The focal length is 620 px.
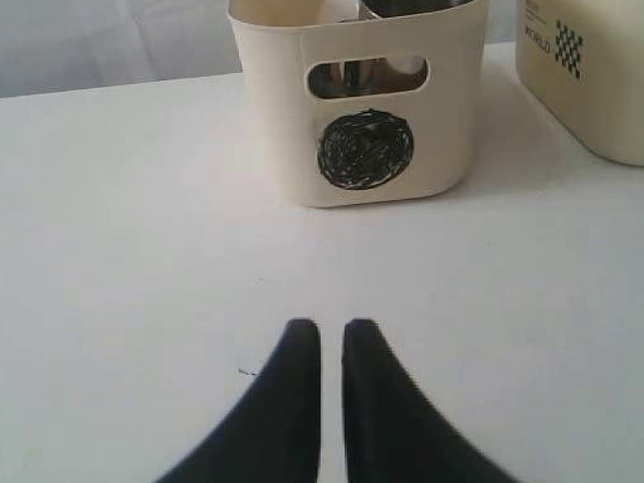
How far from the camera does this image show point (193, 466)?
7.0cm

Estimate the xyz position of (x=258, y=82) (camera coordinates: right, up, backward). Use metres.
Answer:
(-0.040, 0.101, -0.388)

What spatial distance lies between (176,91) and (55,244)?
27.1cm

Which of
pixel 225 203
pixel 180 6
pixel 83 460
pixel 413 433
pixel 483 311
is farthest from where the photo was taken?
pixel 180 6

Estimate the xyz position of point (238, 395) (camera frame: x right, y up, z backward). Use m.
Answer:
(-0.046, -0.085, -0.349)

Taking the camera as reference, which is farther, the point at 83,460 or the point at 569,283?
the point at 569,283

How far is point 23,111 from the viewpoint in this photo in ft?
2.226

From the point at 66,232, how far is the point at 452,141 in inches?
11.93

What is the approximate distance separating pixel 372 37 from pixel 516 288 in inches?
7.01

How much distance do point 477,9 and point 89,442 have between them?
0.326 metres

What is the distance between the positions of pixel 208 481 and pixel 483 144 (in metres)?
0.497

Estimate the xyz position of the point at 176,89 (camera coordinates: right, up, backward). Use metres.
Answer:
(-0.163, 0.170, -0.687)

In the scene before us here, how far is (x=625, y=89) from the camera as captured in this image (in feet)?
1.396

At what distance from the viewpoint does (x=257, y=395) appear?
84 millimetres

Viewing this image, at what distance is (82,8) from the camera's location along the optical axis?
71.0 cm

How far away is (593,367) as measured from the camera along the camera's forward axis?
34.1 cm

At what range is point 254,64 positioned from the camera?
378 millimetres

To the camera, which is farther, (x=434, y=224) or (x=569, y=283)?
(x=434, y=224)

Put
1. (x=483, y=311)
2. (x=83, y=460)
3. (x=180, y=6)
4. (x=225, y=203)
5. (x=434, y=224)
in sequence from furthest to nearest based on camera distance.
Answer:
(x=180, y=6), (x=225, y=203), (x=434, y=224), (x=483, y=311), (x=83, y=460)

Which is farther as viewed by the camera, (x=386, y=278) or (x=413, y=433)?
(x=386, y=278)

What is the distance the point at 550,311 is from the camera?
0.374 metres

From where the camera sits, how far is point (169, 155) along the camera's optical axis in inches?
22.39

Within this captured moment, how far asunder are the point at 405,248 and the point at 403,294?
0.150 feet
